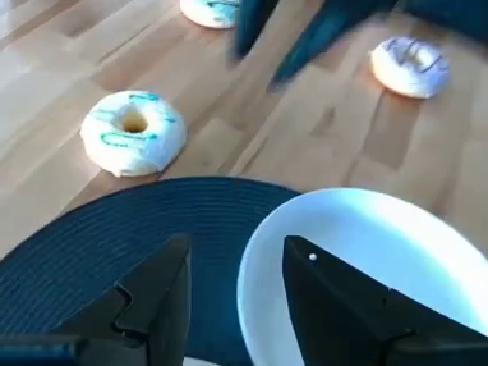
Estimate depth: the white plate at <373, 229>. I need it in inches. 13.2
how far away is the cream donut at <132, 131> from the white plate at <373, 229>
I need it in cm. 21.9
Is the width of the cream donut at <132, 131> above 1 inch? Yes
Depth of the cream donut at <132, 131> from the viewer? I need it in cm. 36.2
